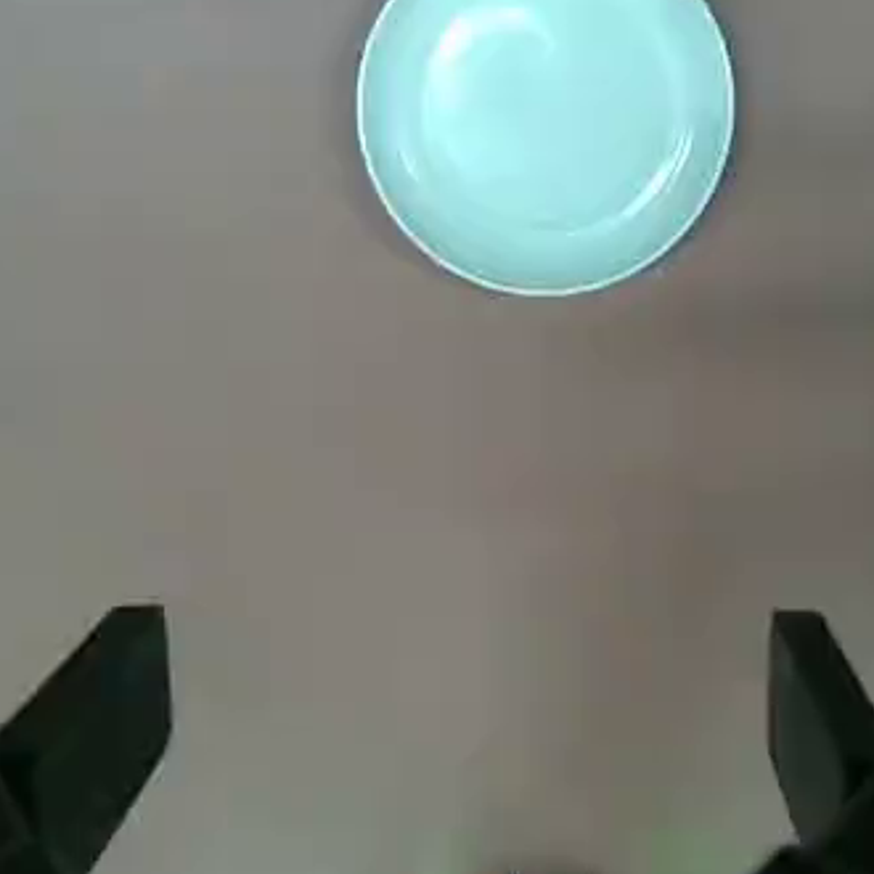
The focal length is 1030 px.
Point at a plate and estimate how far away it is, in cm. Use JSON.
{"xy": [544, 67], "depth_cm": 55.4}
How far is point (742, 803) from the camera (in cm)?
66.6
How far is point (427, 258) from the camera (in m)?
0.587
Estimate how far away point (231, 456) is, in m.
0.616
